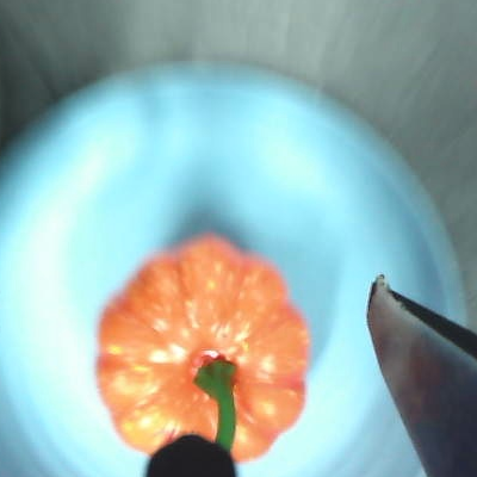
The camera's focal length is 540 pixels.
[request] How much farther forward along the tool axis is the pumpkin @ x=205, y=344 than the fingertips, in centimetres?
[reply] 2.9 centimetres or so.
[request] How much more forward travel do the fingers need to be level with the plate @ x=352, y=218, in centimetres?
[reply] About 9.4 centimetres.
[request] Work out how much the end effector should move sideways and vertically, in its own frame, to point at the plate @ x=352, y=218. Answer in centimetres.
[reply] Shift 7.2 centimetres right and 2.1 centimetres down.
